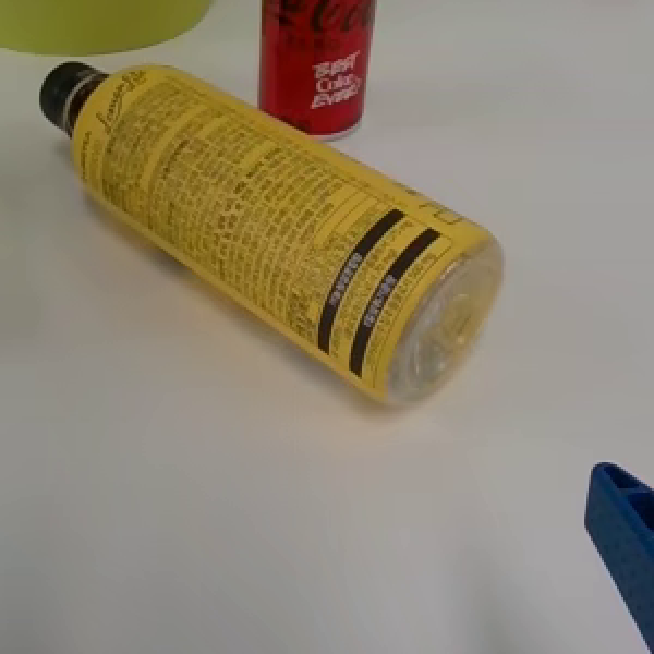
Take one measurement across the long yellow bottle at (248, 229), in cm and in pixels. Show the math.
Actual size ≈ 6.0 cm
Endpoints: (217, 287), (300, 134)
Size in the image = √((300 - 217)² + (287 - 134)²) = 174 px
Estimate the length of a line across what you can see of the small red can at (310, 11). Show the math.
Actual size ≈ 5.0 cm
Endpoints: (264, 6), (374, 19)
Size in the image = √((374 - 264)² + (19 - 6)²) = 111 px
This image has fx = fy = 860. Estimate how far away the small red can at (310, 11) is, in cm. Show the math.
Depth = focal length · actual size / size in the image = 860 · 5.0 / 111 = 38.7 cm
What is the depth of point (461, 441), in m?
0.274
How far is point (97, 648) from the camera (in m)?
0.216
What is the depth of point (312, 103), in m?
0.398
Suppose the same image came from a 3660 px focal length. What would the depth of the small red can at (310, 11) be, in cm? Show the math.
Depth = focal length · actual size / size in the image = 3660 · 5.0 / 111 = 164.9 cm
